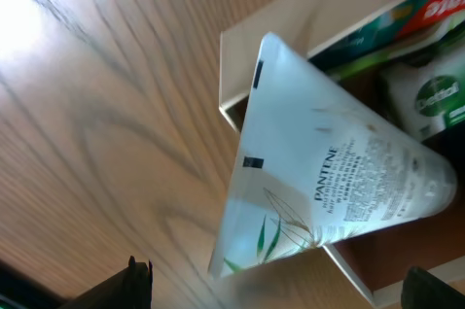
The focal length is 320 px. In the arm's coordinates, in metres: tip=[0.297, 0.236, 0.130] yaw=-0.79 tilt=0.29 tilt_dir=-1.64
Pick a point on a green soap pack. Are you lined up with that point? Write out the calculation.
Green soap pack: at (454, 83)
Where the gripper would land: (265, 246)
Gap right in the image ≈ 0.128 m
Gap up in the image ≈ 0.017 m
Image right, in the arm's axes = (cos(yaw), sin(yaw)) = (cos(-0.79), sin(-0.79)) = (0.704, -0.710)
Image up, in the arm's axes = (-sin(yaw), cos(yaw)) = (0.710, 0.704)
Move = gap right · image right + gap up · image up = 0.128 · (0.704, -0.710) + 0.017 · (0.710, 0.704) = (0.102, -0.079) m
Target = tip + move = (0.297, 0.236) + (0.102, -0.079) = (0.399, 0.157) m
Length of the move = √(0.102² + (-0.079)²) = 0.129 m
Lined up (within 0.02 m)? 0.129 ≥ 0.02, so no
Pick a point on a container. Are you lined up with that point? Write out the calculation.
Container: at (454, 272)
Where the gripper would land: (265, 246)
Gap right in the image ≈ 0.134 m
Gap up in the image ≈ -0.096 m
Image right, in the arm's axes = (cos(yaw), sin(yaw)) = (cos(-0.79), sin(-0.79)) = (0.704, -0.710)
Image up, in the arm's axes = (-sin(yaw), cos(yaw)) = (0.710, 0.704)
Move = gap right · image right + gap up · image up = 0.134 · (0.704, -0.710) + (-0.096) · (0.710, 0.704) = (0.026, -0.163) m
Target = tip + move = (0.297, 0.236) + (0.026, -0.163) = (0.323, 0.073) m
Length of the move = √(0.026² + (-0.163)²) = 0.165 m
Lined up (within 0.02 m)? 0.165 ≥ 0.02, so no
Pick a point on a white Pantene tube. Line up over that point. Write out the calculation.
White Pantene tube: at (327, 185)
Where the gripper would land: (265, 246)
Gap right in the image ≈ 0.027 m
Gap up in the image ≈ 0.010 m
Image right, in the arm's axes = (cos(yaw), sin(yaw)) = (cos(-0.79), sin(-0.79)) = (0.704, -0.710)
Image up, in the arm's axes = (-sin(yaw), cos(yaw)) = (0.710, 0.704)
Move = gap right · image right + gap up · image up = 0.027 · (0.704, -0.710) + 0.010 · (0.710, 0.704) = (0.026, -0.012) m
Target = tip + move = (0.297, 0.236) + (0.026, -0.012) = (0.323, 0.224) m
Length of the move = √(0.026² + (-0.012)²) = 0.029 m
Lined up before moving (within 0.02 m)? 0.029 ≥ 0.02, so no
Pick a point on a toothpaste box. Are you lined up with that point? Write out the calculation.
Toothpaste box: at (394, 23)
Where the gripper would land: (265, 246)
Gap right in the image ≈ 0.091 m
Gap up in the image ≈ 0.046 m
Image right, in the arm's axes = (cos(yaw), sin(yaw)) = (cos(-0.79), sin(-0.79)) = (0.704, -0.710)
Image up, in the arm's axes = (-sin(yaw), cos(yaw)) = (0.710, 0.704)
Move = gap right · image right + gap up · image up = 0.091 · (0.704, -0.710) + 0.046 · (0.710, 0.704) = (0.097, -0.032) m
Target = tip + move = (0.297, 0.236) + (0.097, -0.032) = (0.394, 0.204) m
Length of the move = √(0.097² + (-0.032)²) = 0.102 m
Lined up (within 0.02 m)? 0.102 ≥ 0.02, so no
